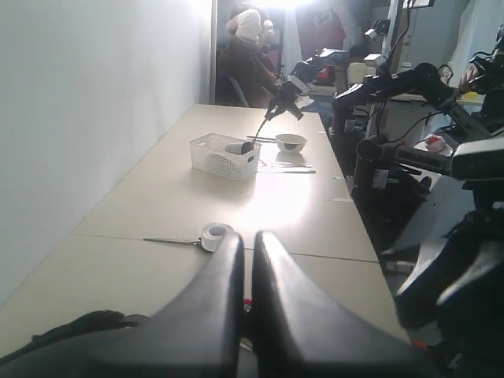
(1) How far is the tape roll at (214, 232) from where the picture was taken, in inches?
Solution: I'd say 30.5 in.
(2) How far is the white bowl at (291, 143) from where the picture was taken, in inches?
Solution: I'd say 50.0 in.
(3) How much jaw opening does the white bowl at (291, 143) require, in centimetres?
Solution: About 9.4 cm, judging by the image.
